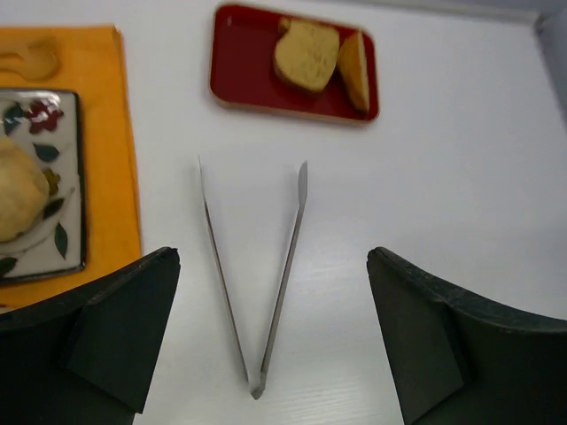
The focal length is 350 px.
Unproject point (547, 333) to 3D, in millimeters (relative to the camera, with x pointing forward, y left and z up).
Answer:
(52, -39, -17)

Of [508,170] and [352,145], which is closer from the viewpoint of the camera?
[352,145]

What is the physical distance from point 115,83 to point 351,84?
30.2cm

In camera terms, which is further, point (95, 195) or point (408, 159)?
point (408, 159)

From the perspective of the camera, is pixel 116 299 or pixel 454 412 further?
pixel 116 299

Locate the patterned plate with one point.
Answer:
(44,124)

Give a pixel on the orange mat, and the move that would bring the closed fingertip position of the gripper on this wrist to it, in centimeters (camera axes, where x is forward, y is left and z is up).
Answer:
[107,133], offset (25.1, 20.2, 11.4)

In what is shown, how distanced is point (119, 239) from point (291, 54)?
323 millimetres

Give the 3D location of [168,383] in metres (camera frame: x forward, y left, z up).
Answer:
(0.354, 0.121, -0.171)

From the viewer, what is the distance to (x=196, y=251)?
0.396 m

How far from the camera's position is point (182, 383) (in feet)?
1.171

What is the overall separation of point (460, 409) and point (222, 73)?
1.531ft

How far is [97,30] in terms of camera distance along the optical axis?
0.424m

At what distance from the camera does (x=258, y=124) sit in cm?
45.8

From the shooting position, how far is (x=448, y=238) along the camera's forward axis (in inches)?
18.85

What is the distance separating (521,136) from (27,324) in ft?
2.227

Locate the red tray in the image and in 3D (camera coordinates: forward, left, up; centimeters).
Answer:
(244, 80), at (46.8, 5.7, 18.6)

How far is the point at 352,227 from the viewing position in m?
0.449

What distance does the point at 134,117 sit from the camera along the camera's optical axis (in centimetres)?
42.2

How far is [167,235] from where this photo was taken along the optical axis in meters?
0.394
